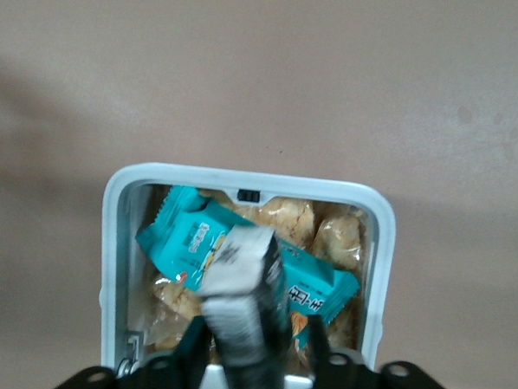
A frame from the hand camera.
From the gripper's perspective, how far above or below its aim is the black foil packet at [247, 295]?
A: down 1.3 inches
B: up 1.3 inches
B
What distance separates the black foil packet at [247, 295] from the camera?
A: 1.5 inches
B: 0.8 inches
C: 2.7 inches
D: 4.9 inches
D
